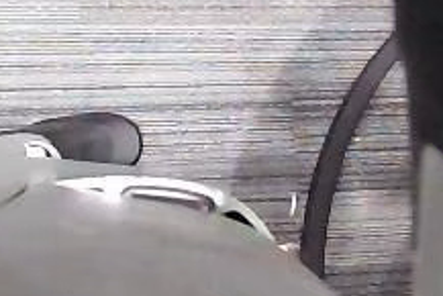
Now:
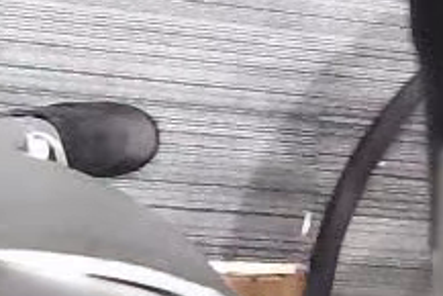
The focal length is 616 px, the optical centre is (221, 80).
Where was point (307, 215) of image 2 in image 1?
[292, 197]
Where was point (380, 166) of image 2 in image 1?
[355, 141]
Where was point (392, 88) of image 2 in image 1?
[363, 65]
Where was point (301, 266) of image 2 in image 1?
[292, 245]
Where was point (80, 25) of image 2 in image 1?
[54, 43]
